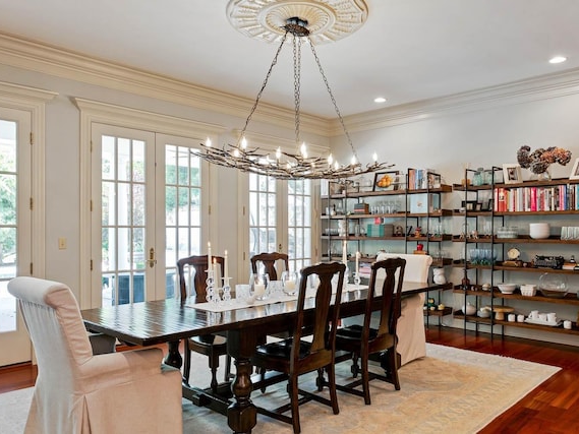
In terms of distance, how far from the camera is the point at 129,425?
239 centimetres

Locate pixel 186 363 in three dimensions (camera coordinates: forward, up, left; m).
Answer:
(3.69, -1.11, 0.78)

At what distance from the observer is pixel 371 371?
407 cm

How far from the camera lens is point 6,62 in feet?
13.8

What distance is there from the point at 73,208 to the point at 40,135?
2.34ft

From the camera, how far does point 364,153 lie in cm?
678

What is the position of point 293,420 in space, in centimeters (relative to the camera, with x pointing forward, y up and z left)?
(285, -120, -2)

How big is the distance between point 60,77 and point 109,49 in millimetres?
568

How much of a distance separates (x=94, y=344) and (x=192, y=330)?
84 centimetres

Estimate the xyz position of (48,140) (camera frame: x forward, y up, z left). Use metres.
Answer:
(4.48, 0.69, 2.19)

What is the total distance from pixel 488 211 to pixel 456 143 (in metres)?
1.04

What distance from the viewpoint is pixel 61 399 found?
237 cm

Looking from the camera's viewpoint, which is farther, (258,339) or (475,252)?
(475,252)

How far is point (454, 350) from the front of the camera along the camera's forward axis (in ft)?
15.3

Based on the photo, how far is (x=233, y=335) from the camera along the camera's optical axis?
113 inches

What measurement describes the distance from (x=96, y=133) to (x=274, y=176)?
2061 mm

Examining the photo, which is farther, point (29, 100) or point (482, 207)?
point (482, 207)

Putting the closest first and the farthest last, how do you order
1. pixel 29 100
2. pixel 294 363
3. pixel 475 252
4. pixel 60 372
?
pixel 60 372 → pixel 294 363 → pixel 29 100 → pixel 475 252

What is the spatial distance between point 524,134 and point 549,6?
2073 mm

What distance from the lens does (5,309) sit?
4.23 metres

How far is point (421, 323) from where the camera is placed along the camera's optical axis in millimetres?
4346

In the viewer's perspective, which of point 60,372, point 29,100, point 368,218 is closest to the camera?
point 60,372
